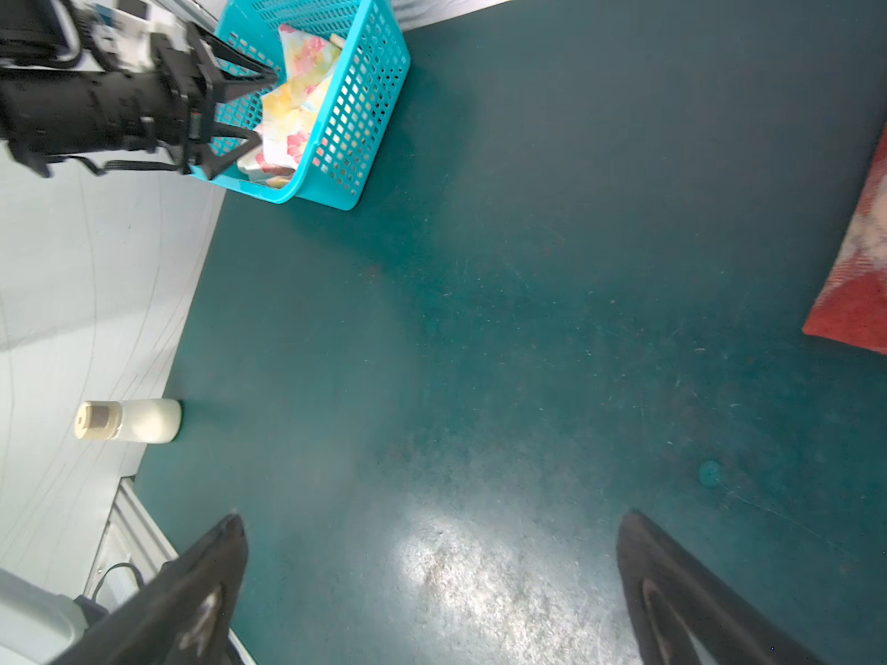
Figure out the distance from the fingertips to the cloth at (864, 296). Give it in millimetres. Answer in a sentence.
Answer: The distance separating the cloth at (864, 296) from the fingertips is 261 mm.
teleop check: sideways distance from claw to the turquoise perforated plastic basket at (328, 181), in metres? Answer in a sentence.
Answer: Measured left/right from the fingertips, the turquoise perforated plastic basket at (328, 181) sits 0.102 m to the left.
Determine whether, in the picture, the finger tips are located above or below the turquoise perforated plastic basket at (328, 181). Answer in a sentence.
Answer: The finger tips appear below the turquoise perforated plastic basket at (328, 181) in the picture.
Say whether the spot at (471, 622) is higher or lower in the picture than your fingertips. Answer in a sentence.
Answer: In the picture, the spot at (471, 622) appears lower than the fingertips.
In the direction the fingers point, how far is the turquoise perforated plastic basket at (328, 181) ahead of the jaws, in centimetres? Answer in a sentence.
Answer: To be level with the turquoise perforated plastic basket at (328, 181), the gripper must still advance 36.9 cm.
